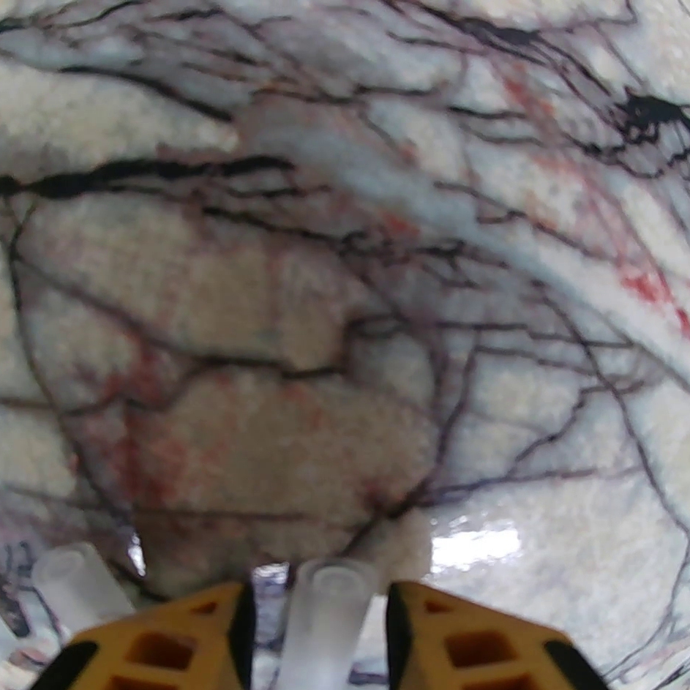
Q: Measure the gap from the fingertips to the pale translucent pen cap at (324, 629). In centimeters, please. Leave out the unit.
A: 1.1
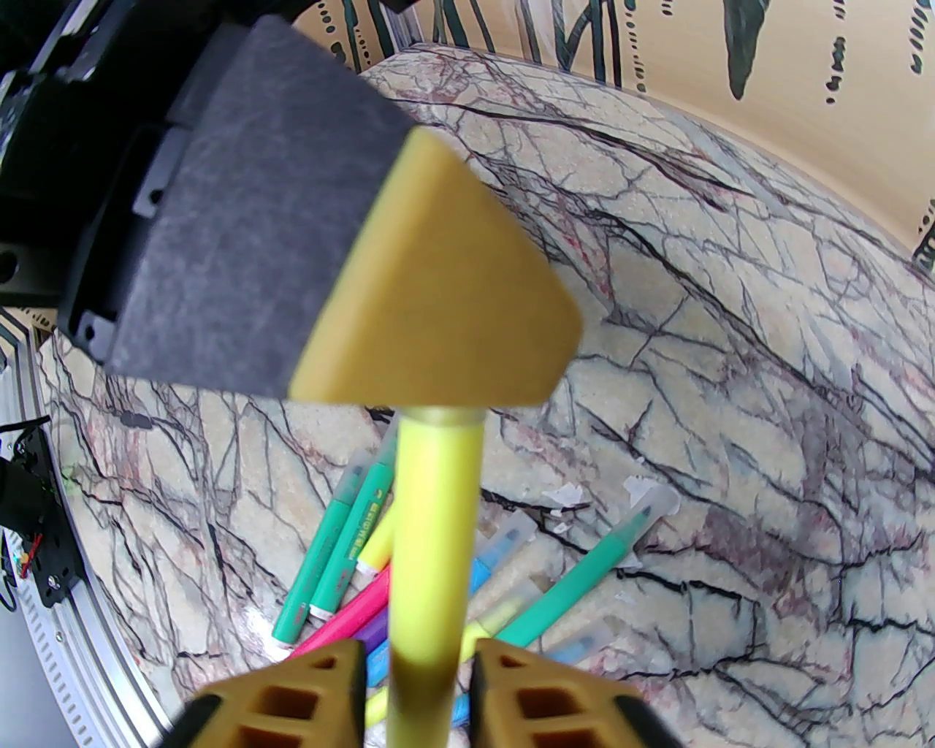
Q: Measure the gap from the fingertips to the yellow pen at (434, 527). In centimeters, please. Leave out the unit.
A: 2.9
